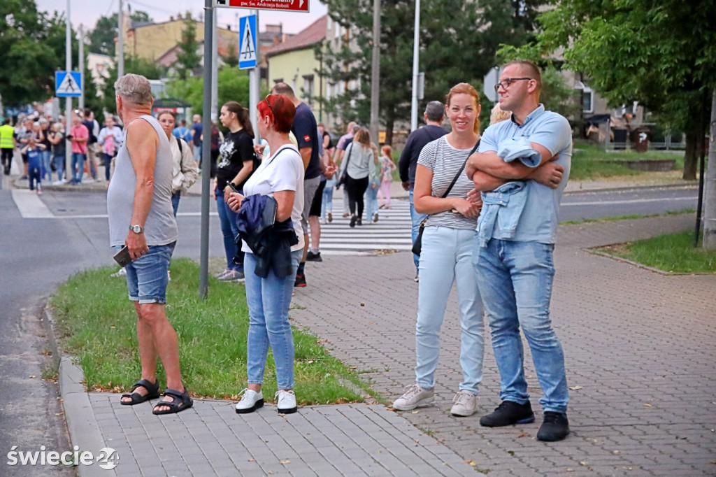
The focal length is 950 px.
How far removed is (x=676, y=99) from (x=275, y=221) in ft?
38.8

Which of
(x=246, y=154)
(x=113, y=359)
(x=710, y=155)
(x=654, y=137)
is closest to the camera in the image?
(x=113, y=359)

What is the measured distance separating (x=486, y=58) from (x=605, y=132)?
18.6m

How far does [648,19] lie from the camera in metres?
12.7

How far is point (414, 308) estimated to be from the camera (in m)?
9.38

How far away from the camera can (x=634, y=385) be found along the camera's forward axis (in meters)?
6.27

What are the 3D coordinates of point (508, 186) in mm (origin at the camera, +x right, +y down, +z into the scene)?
(814, -281, 5152)

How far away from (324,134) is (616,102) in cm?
674

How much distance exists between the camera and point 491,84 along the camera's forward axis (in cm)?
2406

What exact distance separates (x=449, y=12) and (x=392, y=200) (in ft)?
58.6

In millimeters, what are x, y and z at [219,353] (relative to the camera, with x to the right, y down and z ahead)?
(-1012, 839, 6957)

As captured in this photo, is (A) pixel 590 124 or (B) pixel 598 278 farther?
(A) pixel 590 124

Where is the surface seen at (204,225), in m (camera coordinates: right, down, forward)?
(-1.46, -0.12, 9.10)

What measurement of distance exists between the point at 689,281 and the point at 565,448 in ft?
22.3

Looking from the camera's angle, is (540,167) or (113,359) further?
(113,359)

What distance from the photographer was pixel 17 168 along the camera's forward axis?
1490 inches

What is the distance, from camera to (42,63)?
64.8m

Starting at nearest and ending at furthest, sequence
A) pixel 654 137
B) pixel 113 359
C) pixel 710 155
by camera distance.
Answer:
pixel 113 359, pixel 710 155, pixel 654 137

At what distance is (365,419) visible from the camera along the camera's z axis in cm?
549

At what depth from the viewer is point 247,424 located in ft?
17.8

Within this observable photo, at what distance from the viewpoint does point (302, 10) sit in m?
8.99

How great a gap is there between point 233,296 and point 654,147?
159ft
